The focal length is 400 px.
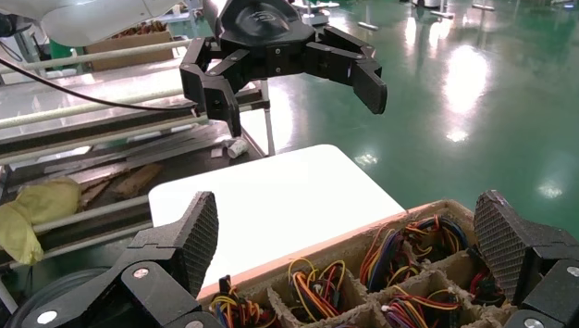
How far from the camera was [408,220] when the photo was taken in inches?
21.18

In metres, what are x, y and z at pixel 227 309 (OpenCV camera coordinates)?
(-0.067, 0.159, 0.442)

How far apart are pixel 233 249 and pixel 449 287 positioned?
60.9cm

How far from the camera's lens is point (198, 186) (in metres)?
1.240

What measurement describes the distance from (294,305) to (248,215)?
61.9cm

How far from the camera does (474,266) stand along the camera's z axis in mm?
501

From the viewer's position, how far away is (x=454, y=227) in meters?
0.506

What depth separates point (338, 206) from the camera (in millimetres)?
1077

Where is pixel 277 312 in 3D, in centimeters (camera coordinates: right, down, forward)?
(-1.4, 16.6, 44.6)

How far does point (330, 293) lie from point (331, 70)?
27.0 cm

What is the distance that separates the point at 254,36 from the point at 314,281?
29.4 centimetres

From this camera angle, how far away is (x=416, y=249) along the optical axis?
52.8 cm

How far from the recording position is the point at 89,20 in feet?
1.766

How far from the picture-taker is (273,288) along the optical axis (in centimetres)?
48.4

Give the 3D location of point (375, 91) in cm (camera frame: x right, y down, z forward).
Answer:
(6.1, -5.1, 28.3)

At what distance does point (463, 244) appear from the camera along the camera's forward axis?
0.508m

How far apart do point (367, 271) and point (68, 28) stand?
1.604ft
